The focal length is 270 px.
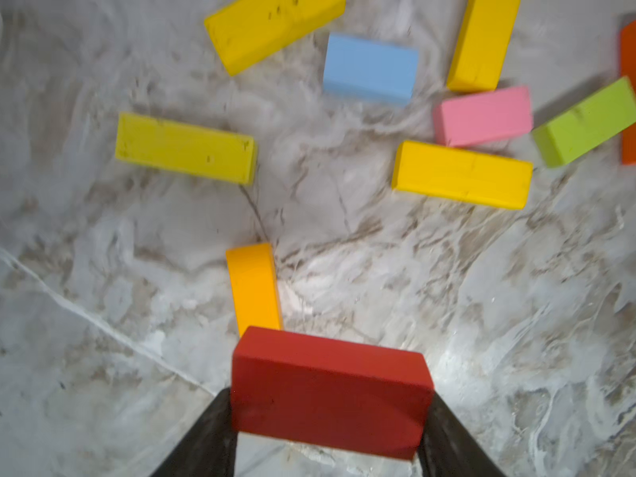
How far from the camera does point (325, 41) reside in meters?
0.20

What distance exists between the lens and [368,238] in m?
0.20

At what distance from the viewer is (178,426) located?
0.673 ft

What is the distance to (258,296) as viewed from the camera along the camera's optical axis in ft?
0.62

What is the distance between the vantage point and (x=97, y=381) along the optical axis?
8.07 inches

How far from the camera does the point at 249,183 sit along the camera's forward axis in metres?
0.19

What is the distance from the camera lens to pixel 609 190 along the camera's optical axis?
0.659ft

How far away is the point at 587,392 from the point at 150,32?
1.379ft

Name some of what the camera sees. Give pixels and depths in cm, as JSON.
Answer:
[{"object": "long amber wooden bar", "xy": [253, 284], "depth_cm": 18.9}, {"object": "pink block", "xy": [483, 116], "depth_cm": 18.5}, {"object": "light-blue block", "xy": [371, 67], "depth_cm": 18.5}, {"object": "long yellow wooden bar", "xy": [460, 174], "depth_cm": 18.5}, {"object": "grey marble-patterned tabletop", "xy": [72, 248], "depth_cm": 20.4}, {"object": "lime-green block", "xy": [587, 121], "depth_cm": 18.6}]

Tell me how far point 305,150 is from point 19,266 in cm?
22.7

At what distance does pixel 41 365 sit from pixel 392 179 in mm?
294

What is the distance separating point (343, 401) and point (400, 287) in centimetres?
13.5

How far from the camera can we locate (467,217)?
20.1 cm

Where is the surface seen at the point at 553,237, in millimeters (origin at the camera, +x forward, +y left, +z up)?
(201, -182, 1)

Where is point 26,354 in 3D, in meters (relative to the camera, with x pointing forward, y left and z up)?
(0.205, 0.220, -0.082)
